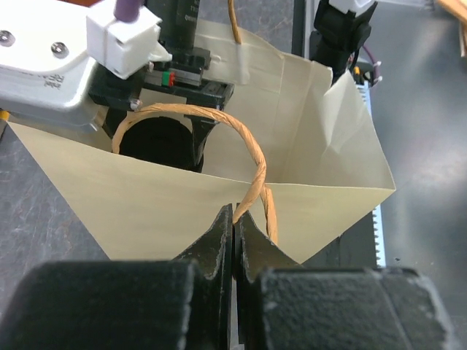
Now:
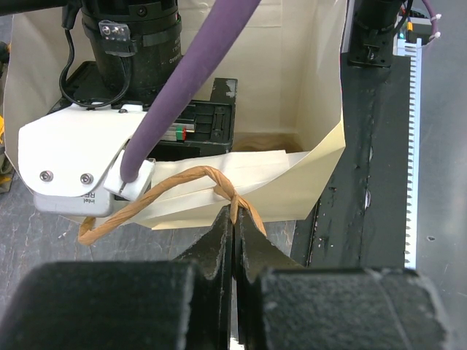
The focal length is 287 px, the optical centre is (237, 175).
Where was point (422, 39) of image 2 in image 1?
[369, 82]
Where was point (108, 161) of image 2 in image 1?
moved
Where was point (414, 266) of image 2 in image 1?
hidden
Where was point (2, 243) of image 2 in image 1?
out of view
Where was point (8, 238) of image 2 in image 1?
out of view
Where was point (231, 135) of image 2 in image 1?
moved
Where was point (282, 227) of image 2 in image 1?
hidden
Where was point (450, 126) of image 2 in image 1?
[400, 157]
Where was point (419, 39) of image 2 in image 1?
[366, 81]
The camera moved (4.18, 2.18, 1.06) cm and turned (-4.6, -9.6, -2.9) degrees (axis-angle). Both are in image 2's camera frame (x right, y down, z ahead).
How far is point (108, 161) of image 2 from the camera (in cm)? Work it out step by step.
In image 1: it moved, so can't triangulate
Estimated depth: about 13.9 cm
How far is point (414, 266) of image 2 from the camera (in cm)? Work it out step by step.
In image 1: hidden, so can't triangulate
Estimated depth: about 35.4 cm
